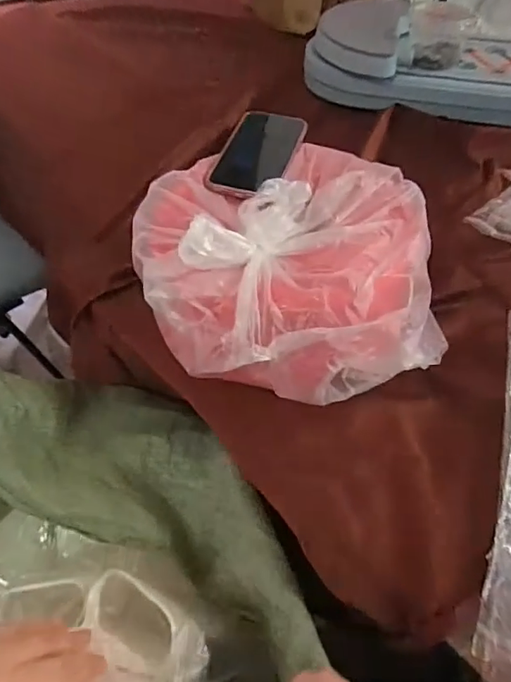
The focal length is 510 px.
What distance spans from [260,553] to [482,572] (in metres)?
0.19

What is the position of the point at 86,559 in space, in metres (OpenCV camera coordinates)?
(-0.190, 0.246, 0.574)

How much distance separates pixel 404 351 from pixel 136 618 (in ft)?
1.11

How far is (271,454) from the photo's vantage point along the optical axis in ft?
1.61

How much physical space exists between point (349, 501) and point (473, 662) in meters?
0.14

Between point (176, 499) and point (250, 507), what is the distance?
10.5 cm

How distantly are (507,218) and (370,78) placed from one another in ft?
1.18

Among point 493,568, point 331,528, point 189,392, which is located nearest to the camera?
point 493,568

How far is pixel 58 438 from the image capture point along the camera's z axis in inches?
22.54

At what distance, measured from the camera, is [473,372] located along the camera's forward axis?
51.3 cm

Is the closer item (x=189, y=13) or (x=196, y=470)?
(x=196, y=470)

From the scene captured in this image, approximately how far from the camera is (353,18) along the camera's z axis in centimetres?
87.7

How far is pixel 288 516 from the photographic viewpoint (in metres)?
0.48

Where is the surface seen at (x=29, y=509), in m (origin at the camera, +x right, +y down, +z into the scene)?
(-0.240, 0.178, 0.541)

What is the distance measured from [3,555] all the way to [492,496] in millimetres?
514

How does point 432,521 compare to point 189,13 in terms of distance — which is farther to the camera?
point 189,13

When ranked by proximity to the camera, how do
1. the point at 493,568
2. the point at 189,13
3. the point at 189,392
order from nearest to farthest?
the point at 493,568 → the point at 189,392 → the point at 189,13

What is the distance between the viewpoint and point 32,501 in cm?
53.8

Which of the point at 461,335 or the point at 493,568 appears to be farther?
the point at 461,335

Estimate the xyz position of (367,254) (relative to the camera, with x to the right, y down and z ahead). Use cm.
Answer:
(10.1, -7.7, 45.6)

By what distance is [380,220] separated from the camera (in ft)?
1.60

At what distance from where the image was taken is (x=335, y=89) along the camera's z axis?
2.905 ft

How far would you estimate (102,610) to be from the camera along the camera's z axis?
43.7cm
